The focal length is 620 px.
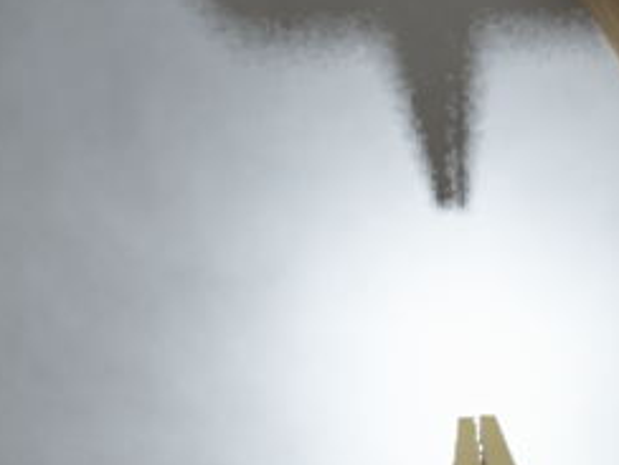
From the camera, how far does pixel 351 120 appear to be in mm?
181

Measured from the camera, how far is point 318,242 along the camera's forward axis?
0.198 metres

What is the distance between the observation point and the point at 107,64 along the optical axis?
0.621 feet

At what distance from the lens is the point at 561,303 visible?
190mm

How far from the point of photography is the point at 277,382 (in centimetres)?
22.1

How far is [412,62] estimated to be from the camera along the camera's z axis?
0.563ft

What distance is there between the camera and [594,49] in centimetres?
15.9

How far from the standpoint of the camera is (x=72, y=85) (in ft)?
0.637
